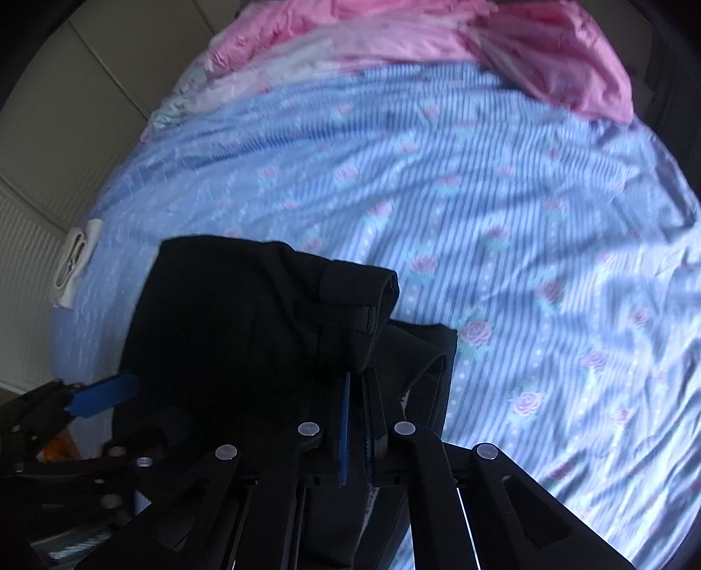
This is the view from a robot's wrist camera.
[request] What's the as-the-crow-flies distance from pixel (x=423, y=105) to pixel (x=235, y=399)? (Unit: millimetres) Leave out the unit.
[reply] 339
[request] Out of pixel (x=423, y=105) and pixel (x=563, y=420), which is closer in?
[reply] pixel (x=563, y=420)
[request] Of pixel (x=439, y=395) and pixel (x=216, y=135), which sits deeper in the scene?
[reply] pixel (x=216, y=135)
[request] Is it pixel (x=235, y=399) or pixel (x=472, y=248) that's farther from the camera?
[reply] pixel (x=472, y=248)
[request] Not the pixel distance, the real one: how far is pixel (x=563, y=420) from pixel (x=472, y=248)? (Unit: millimetres) Leave out the unit.
[reply] 148
[request] Say the depth of pixel (x=509, y=396). (Unit: millimetres) Leave out the unit.
[reply] 152
